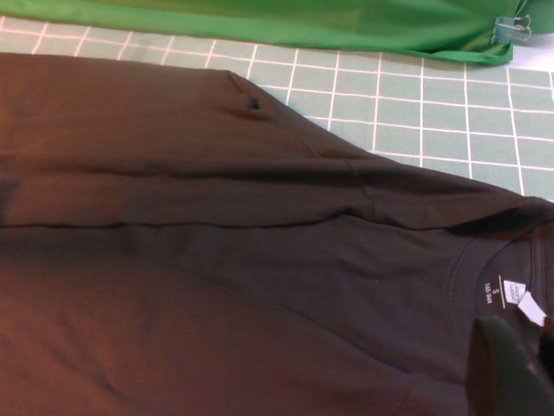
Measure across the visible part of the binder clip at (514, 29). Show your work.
Physical span ≈ 4.5 cm
Endpoints: (493, 31), (531, 29)
Span in pixels = √((531 − 493)² + (31 − 29)²) = 38 px
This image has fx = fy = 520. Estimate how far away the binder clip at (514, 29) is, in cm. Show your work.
Distance = focal length × physical span / span in pixels = 520 × 4.5 / 38 = 61.6 cm
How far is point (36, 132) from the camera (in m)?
0.518
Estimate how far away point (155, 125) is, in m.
0.527
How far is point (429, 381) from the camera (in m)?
0.391
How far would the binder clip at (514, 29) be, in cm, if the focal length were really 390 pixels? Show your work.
Distance = focal length × physical span / span in pixels = 390 × 4.5 / 38 = 46.2 cm
